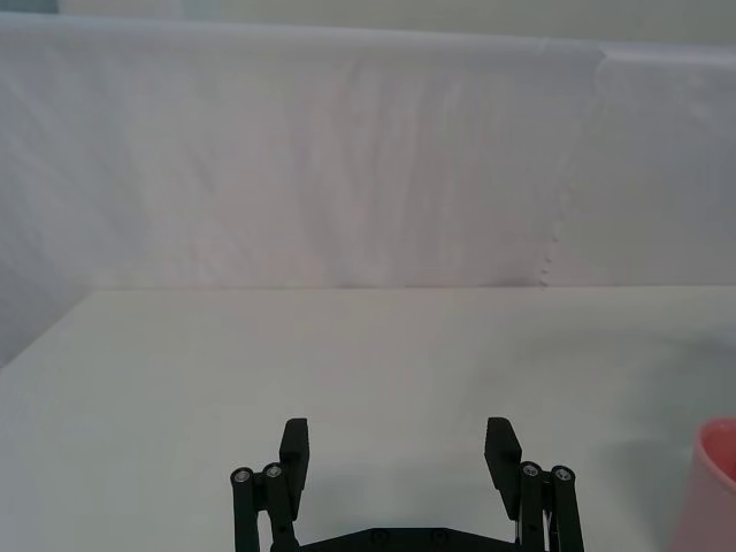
Is point column 588, row 135 nearer the camera than the cup lid at column 714, row 484, or is it the reverse?
The cup lid at column 714, row 484
Is point column 616, row 473 nearer the camera than point column 75, row 231, or is it the reverse?
Point column 616, row 473
Is point column 74, row 100 nearer the camera than point column 718, row 215, or is it the reverse?
Point column 74, row 100
Is point column 200, row 339 nearer the camera than point column 147, row 258, or is it the reverse?
Point column 200, row 339
